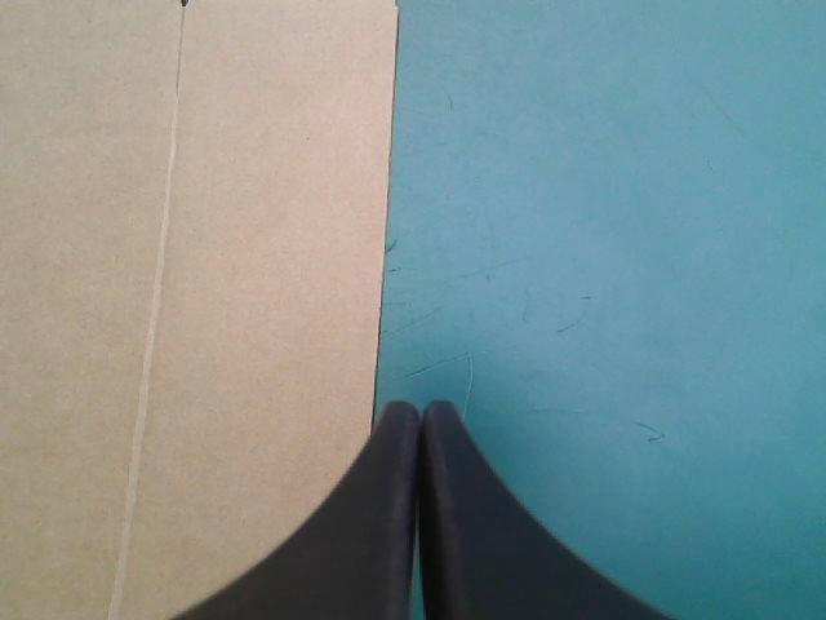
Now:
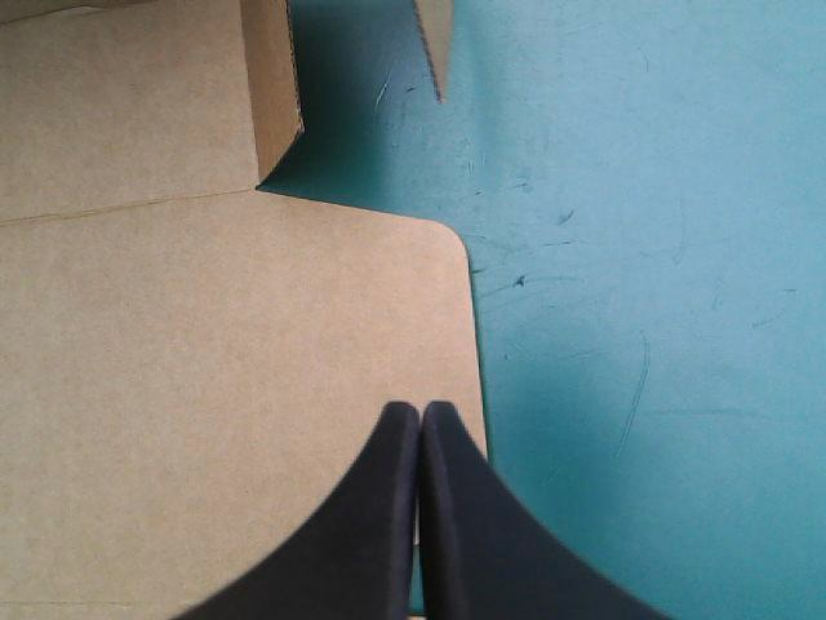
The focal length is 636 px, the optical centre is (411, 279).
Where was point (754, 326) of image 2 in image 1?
[558, 332]
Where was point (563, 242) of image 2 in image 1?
[390, 269]
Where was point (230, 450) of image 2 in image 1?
[71, 508]
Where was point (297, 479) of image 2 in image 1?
[144, 530]
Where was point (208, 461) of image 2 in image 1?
[48, 523]
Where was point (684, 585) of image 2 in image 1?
hidden
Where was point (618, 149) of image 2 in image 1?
[433, 180]
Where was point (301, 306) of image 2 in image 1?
[137, 353]
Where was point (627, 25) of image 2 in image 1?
[432, 67]
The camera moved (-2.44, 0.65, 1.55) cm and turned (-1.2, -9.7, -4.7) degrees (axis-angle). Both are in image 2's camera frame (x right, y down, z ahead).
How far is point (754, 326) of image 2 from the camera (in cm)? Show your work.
Match in image 1: (558, 332)
Lens distortion: small
Without the rotation = (558, 332) rotated by (1.2, 9.7, 4.7) degrees = (672, 338)
Shift in x = 672 − 754 = -82 px
Pixels from centre = 672 − 411 = 261 px
Depth = (focal length × move right − pixels from centre × move ahead) ÷ shift = (636 × (-2.44) − 261 × 1.55) ÷ (-82) = (-1551.84 − 404.55) ÷ (-82) = -1956.39 ÷ (-82) = 23.9 cm
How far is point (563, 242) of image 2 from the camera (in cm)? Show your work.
Match in image 1: (390, 269)
Lens distortion: small
Without the rotation = (390, 269) rotated by (1.2, 9.7, 4.7) degrees = (500, 258)
Shift in x = 500 − 563 = -63 px
Pixels from centre = 500 − 411 = 89 px
Depth = (focal length × move right − pixels from centre × move ahead) ÷ shift = (636 × (-2.44) − 89 × 1.55) ÷ (-63) = (-1551.84 − 137.95) ÷ (-63) = -1689.79 ÷ (-63) = 26.8 cm
